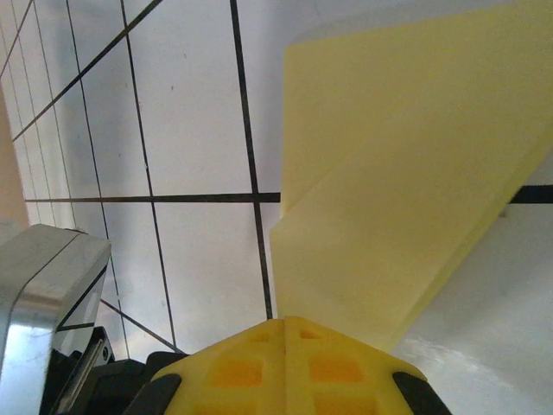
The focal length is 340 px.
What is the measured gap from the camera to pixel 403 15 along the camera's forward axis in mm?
86

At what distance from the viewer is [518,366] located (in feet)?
0.27

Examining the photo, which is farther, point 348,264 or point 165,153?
point 165,153

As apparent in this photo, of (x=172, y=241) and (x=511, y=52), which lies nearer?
(x=511, y=52)

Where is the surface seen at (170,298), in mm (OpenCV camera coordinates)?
(-67, 56, 217)

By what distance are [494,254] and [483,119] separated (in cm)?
3.2

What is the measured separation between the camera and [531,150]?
72mm

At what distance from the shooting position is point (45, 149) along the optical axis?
0.40 meters

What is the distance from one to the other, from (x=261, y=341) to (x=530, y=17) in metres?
0.09

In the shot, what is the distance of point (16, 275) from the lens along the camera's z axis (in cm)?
7.9

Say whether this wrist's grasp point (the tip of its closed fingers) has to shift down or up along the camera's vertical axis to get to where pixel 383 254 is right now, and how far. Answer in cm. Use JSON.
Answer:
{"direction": "up", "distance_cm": 2.3}

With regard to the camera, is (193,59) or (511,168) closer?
(511,168)

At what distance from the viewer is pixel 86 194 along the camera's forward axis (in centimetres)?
31.1

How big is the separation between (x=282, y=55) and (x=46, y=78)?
1.123ft

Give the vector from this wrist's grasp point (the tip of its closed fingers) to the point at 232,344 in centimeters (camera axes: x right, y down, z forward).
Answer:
(-1.2, -0.5, -1.8)

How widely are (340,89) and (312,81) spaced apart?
0.01m

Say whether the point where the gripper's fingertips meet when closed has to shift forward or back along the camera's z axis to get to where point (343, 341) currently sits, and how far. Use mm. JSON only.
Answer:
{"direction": "back", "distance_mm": 18}

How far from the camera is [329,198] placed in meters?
0.10

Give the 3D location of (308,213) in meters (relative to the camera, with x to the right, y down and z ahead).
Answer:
(0.010, 0.001, 0.107)

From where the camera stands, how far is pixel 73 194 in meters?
0.35

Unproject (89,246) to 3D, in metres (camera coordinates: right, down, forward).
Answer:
(-0.057, 0.011, 0.103)

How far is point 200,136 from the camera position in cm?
16.2

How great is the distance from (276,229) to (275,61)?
0.199 ft

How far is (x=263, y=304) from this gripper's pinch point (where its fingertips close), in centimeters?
5.6

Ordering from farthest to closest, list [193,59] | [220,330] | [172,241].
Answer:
[172,241], [220,330], [193,59]

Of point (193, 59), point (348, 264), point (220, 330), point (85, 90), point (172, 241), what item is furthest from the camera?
point (85, 90)
